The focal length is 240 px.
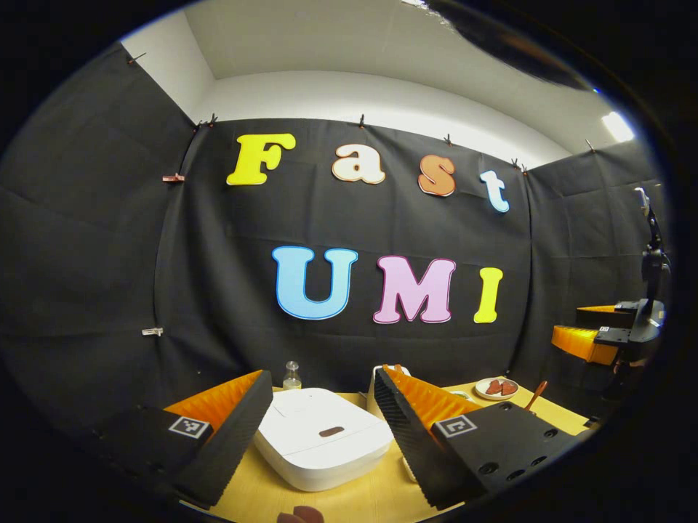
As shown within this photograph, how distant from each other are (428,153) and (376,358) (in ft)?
3.517

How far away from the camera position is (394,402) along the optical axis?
10.0 centimetres

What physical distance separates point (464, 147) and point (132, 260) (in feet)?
5.341

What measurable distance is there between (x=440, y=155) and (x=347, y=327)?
100.1 centimetres

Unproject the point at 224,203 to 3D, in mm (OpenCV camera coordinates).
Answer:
(-518, -282, 853)

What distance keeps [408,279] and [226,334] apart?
769 millimetres

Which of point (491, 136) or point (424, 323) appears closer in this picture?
point (424, 323)

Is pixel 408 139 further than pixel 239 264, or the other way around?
pixel 408 139

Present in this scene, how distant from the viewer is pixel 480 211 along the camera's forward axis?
3.168 feet

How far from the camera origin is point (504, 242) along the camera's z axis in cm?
95.3

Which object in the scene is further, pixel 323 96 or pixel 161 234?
pixel 323 96

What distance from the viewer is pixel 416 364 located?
868mm

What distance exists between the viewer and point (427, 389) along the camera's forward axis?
10.5 centimetres

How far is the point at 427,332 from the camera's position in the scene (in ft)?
2.911

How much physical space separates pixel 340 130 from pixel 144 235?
3.419ft

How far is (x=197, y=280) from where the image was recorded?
0.798 meters

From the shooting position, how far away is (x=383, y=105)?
1.038 m

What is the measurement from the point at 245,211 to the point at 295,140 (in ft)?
1.529

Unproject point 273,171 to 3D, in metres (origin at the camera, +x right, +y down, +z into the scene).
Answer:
(-0.318, -0.449, 0.900)

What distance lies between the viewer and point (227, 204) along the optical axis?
85.4 centimetres

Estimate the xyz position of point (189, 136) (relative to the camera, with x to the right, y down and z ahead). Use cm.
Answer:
(-78.0, -73.8, 81.3)
